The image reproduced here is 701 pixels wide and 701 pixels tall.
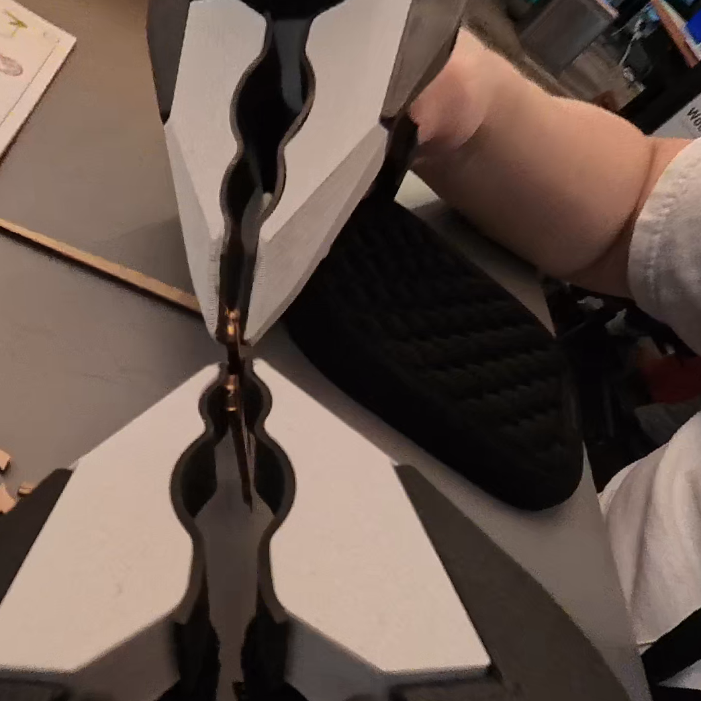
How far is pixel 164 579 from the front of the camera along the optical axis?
68 mm

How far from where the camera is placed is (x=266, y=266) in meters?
0.137

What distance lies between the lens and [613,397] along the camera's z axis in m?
1.973

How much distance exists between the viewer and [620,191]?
37.5 centimetres

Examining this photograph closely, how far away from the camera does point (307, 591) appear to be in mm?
70

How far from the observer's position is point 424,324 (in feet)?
0.848

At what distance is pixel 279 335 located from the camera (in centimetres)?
22.6

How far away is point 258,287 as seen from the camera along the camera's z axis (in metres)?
0.137

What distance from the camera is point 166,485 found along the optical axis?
84 mm
